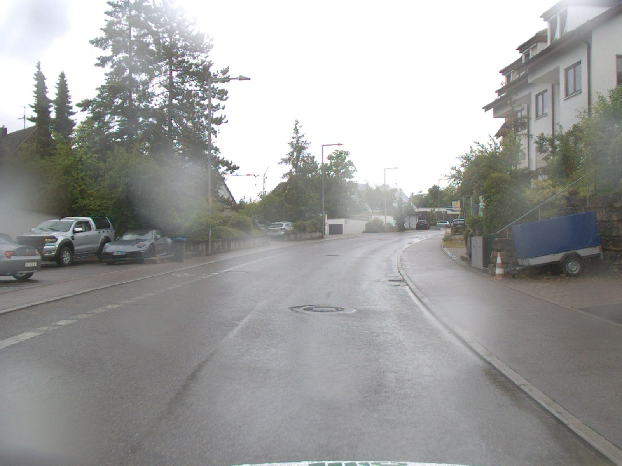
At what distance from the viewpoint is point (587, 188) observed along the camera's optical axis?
68.4 ft

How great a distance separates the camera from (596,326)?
31.1ft

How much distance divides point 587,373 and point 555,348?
144cm

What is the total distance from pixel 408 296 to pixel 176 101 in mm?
24580

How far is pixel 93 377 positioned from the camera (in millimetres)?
6599

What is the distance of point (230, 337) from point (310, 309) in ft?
10.8

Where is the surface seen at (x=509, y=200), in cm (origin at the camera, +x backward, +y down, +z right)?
(-2077, -103, 664)

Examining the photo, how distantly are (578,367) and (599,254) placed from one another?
11839 millimetres

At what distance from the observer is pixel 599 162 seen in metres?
19.6

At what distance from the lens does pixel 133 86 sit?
3320cm

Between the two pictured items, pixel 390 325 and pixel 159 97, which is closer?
pixel 390 325

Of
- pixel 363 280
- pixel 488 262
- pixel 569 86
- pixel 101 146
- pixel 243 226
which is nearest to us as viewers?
pixel 363 280

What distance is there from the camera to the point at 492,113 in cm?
4417

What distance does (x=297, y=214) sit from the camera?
58978 millimetres

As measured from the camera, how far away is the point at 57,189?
29869 millimetres

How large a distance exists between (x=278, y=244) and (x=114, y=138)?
14781mm

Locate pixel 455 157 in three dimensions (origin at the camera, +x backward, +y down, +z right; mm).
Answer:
(-23234, -2667, 5394)

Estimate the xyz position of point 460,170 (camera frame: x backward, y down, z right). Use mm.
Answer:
(-23354, -2218, 5596)

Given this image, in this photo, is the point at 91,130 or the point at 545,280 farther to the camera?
the point at 91,130

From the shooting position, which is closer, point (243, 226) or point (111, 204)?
point (111, 204)

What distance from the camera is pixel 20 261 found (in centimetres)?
1629

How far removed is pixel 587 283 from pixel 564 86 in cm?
1609

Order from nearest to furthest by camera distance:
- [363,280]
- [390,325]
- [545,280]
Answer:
[390,325] → [545,280] → [363,280]
